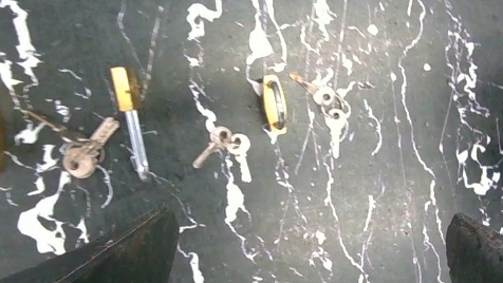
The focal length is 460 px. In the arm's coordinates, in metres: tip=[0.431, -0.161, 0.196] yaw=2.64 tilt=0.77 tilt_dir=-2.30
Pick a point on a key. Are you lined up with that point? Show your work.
Key: pixel (81, 156)
Going straight down, the gripper lands at: (258, 153)
Offset right in the picture ≈ -0.115 m
Offset up in the picture ≈ 0.001 m
Picture right, in the arm's axes = (cos(yaw), sin(yaw)) = (cos(2.64), sin(2.64)) = (-0.877, 0.481)
Picture up, in the arm's axes = (-sin(yaw), cos(yaw)) = (-0.481, -0.877)
Move = offset right * picture right + offset up * picture up = -0.115 * (-0.877, 0.481) + 0.001 * (-0.481, -0.877) = (0.100, -0.056) m
Target = tip + move = (0.431, -0.161) + (0.100, -0.056) = (0.531, -0.217) m
Length of the move = sqrt(0.100^2 + (-0.056)^2) = 0.115 m
Lined up (within 0.02 m)? 0.115 >= 0.02, so no
